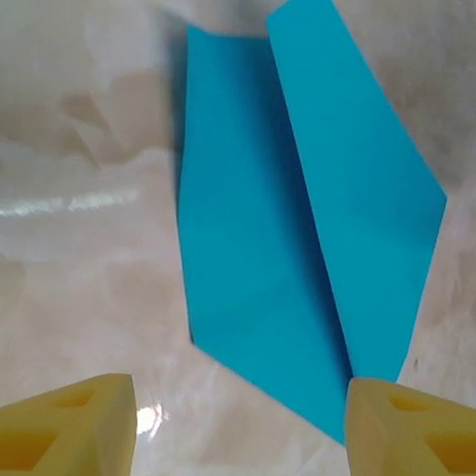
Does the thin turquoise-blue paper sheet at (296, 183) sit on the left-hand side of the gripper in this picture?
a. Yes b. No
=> b. No
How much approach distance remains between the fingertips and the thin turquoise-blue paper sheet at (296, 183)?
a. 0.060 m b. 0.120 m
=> b. 0.120 m
